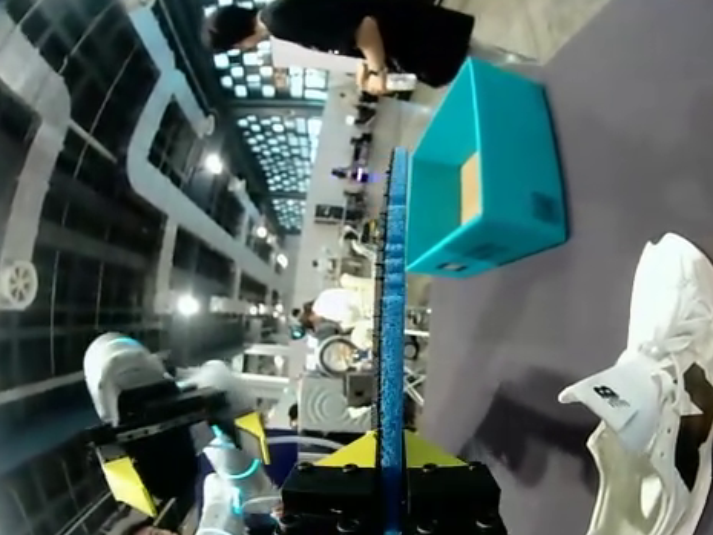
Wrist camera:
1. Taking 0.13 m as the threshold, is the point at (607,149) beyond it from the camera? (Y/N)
Y.
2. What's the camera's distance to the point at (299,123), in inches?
273.9 in.
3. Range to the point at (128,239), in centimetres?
455.4 cm.
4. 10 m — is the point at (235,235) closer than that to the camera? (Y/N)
Y.
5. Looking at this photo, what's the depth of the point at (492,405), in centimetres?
50.8 cm.
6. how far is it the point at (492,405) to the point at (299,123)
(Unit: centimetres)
757.3 cm.
